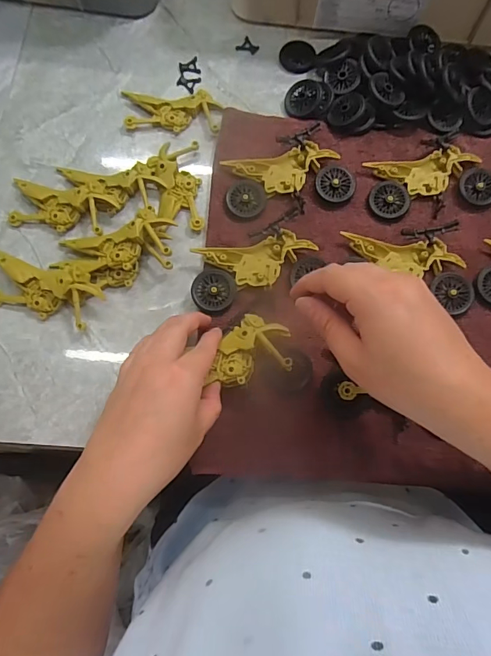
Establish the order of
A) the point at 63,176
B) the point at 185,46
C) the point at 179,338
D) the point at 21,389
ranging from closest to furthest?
the point at 179,338 → the point at 21,389 → the point at 63,176 → the point at 185,46

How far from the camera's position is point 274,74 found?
1.481 feet

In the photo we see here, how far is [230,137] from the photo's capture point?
16.28 inches

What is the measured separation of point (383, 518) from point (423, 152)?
33.5 centimetres

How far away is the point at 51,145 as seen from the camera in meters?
0.423

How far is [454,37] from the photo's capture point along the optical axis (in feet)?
1.471

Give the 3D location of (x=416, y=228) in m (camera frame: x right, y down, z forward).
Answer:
(0.153, -0.088, 0.381)

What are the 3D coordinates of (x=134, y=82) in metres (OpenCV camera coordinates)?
(-0.116, -0.256, 0.445)

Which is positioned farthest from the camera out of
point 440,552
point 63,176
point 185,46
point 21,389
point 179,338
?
point 185,46

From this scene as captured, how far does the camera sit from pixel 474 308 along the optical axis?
0.368 meters

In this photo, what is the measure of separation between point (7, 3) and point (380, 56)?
1.348ft

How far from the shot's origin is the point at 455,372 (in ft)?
0.744

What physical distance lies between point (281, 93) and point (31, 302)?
0.321m

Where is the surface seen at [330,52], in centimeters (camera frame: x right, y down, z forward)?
(8.9, -28.9, 44.9)

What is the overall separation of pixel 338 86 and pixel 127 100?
21.5cm

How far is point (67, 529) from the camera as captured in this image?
24.5cm

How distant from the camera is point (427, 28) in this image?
16.96 inches

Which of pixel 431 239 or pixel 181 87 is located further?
pixel 181 87

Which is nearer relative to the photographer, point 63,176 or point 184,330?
point 184,330

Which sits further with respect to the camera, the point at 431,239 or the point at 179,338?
the point at 431,239

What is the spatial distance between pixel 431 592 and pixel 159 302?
0.282 metres

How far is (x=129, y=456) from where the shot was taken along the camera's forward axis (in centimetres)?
24.7

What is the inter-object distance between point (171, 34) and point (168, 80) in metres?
0.063
